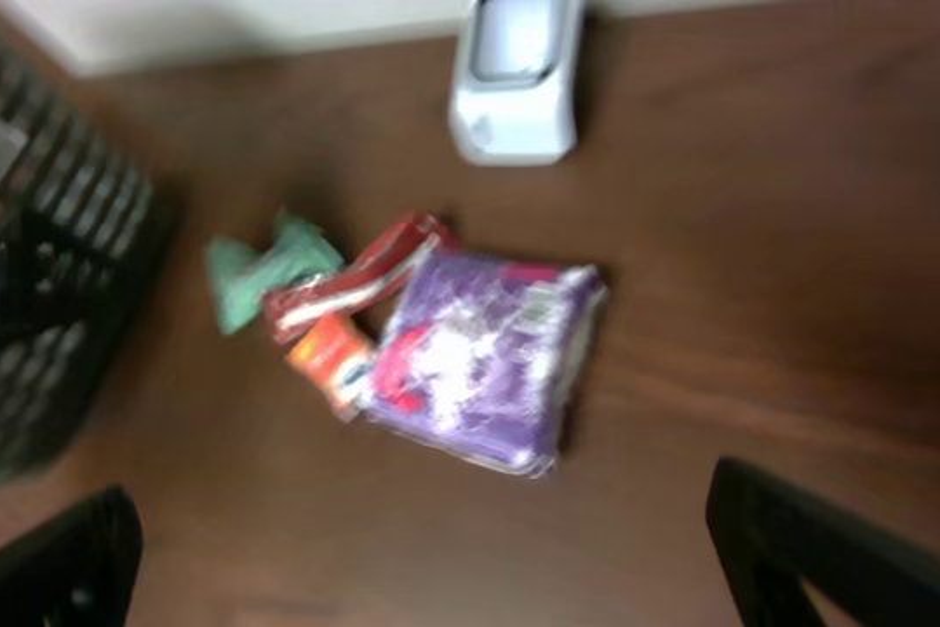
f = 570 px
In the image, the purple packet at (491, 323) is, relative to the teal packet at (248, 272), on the right.
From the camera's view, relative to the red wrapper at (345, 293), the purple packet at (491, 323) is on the right.
